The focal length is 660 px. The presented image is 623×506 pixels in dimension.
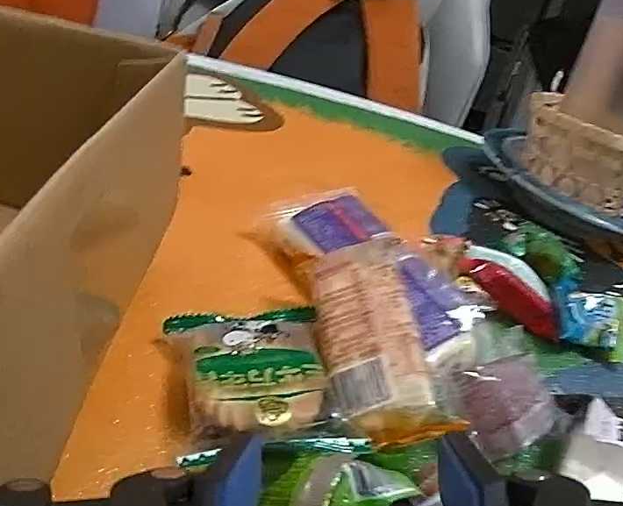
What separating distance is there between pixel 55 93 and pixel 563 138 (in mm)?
340

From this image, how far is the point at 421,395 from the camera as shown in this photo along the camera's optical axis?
229 mm

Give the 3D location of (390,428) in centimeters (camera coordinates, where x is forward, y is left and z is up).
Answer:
(22.6, -2.8, -6.2)

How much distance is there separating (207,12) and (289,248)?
0.647 meters

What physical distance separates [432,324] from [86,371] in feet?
0.483

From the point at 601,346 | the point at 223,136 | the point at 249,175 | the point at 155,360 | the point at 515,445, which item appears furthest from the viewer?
the point at 223,136

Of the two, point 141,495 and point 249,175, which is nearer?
point 141,495

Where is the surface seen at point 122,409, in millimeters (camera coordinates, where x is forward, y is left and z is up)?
(228, 70, -57)

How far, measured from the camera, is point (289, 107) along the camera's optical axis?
0.534m

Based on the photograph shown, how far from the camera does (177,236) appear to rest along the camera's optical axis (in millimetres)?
332

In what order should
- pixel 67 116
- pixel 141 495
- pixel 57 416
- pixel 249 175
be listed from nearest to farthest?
pixel 141 495
pixel 57 416
pixel 67 116
pixel 249 175

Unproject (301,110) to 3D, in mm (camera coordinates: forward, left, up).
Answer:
(535, 9, 118)

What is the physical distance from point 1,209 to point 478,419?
0.242m

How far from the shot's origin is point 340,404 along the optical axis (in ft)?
0.756

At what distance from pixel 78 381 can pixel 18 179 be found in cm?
14.4

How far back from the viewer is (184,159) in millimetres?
408

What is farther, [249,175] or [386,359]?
[249,175]

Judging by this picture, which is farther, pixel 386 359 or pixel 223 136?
pixel 223 136

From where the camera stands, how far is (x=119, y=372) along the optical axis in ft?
0.801

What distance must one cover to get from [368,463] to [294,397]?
0.041 m

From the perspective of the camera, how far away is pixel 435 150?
53.6cm

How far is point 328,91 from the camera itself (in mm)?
595

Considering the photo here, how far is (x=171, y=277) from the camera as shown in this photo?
30.2 cm
